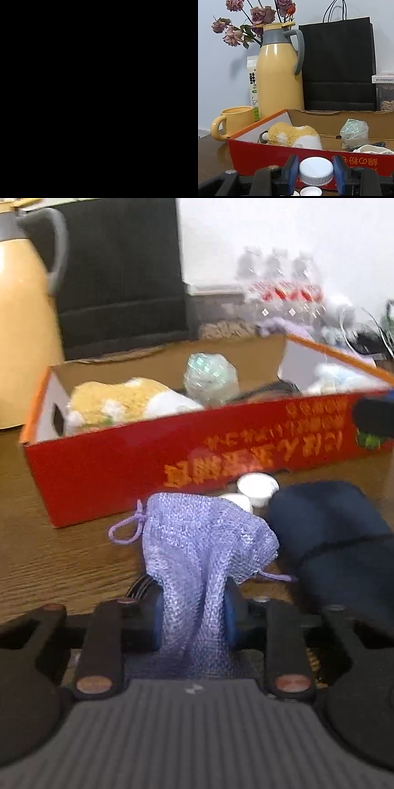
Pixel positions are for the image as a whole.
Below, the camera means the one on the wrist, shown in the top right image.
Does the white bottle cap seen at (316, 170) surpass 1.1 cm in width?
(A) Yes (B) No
A
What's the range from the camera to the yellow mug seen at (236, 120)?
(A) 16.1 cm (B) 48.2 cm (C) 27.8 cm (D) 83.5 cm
B
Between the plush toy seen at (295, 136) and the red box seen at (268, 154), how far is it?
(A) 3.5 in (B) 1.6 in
A
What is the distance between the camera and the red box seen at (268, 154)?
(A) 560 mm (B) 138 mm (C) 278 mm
C
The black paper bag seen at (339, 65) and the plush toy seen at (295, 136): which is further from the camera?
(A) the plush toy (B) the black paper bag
B
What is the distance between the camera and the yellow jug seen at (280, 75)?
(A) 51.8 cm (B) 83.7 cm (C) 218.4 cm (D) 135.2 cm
A
